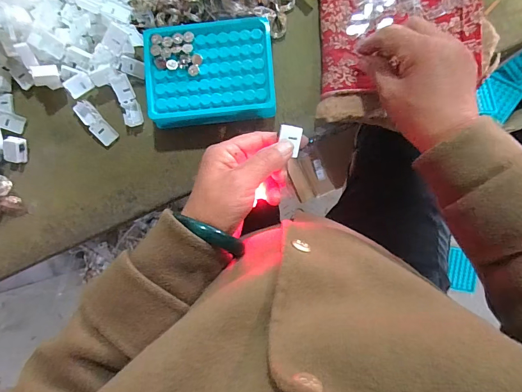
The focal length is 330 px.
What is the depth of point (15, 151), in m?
0.351
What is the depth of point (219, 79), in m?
0.328
